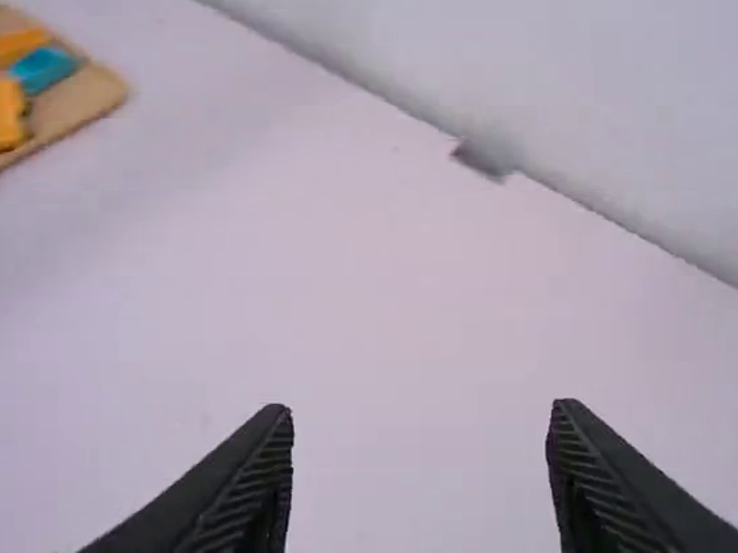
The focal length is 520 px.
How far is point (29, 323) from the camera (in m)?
0.41
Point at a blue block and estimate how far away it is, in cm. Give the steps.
Location: (39, 69)
Edges: (21, 80), (66, 53)
Size in the image = sqrt((66 - 21)**2 + (80 - 53)**2) = 52 px
True size ~ 5.5 cm
Distance = focal length * true size / size in the image = 520 * 5.5 / 52 = 55.0 cm
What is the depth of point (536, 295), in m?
0.48
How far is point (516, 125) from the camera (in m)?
0.56
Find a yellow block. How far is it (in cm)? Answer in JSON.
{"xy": [9, 100], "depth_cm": 51.3}
